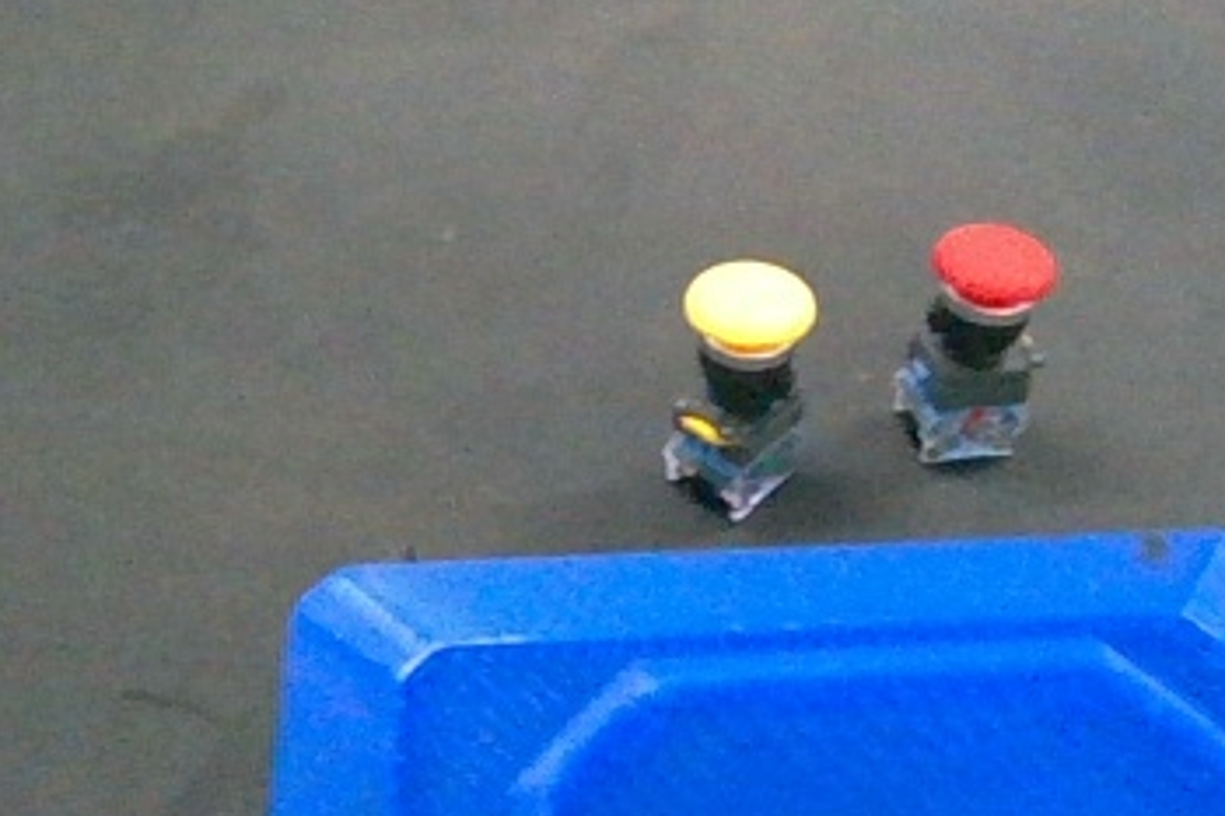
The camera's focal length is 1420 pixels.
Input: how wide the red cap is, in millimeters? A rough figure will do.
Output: Best guess: 38 mm.
